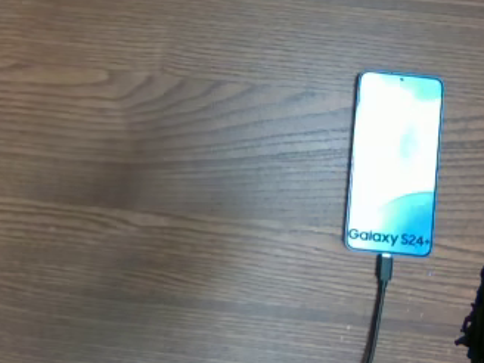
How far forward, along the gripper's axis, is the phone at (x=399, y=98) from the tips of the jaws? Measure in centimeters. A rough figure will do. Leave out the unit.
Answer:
32
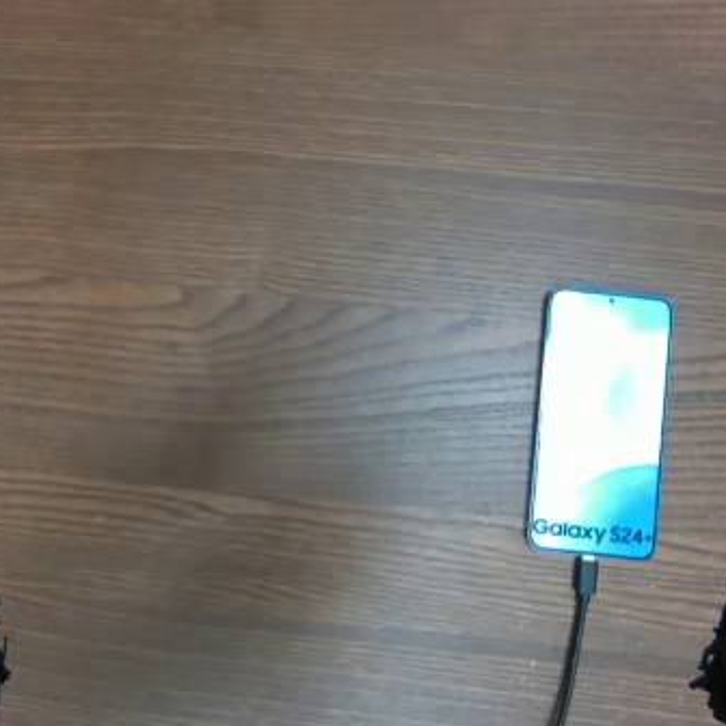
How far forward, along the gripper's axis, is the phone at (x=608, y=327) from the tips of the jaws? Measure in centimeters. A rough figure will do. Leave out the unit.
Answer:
33
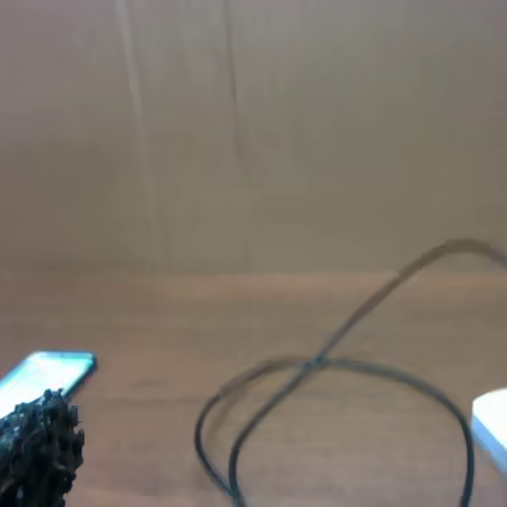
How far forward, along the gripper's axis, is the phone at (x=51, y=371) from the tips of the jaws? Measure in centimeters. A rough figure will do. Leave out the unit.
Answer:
28
